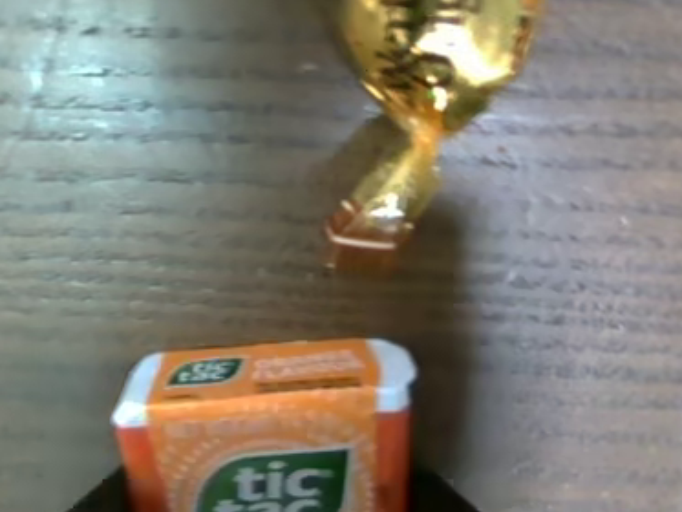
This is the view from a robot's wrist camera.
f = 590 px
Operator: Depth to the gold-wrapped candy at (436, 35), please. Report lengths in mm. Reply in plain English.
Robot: Relative to the camera, the gold-wrapped candy at (436, 35) sits at a depth of 68 mm.
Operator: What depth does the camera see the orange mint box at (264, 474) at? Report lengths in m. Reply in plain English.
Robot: The depth of the orange mint box at (264, 474) is 0.075 m.
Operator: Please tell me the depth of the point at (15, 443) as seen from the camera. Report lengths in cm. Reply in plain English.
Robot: From the lens, the point at (15, 443) is about 8.3 cm away.
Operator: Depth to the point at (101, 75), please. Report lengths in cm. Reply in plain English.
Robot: From the lens, the point at (101, 75) is about 7.2 cm away.
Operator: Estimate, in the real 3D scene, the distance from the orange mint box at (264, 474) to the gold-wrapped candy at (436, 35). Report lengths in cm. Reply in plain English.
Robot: A straight line from the orange mint box at (264, 474) to the gold-wrapped candy at (436, 35) would be 5.7 cm long.
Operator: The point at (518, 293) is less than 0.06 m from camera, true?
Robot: No.
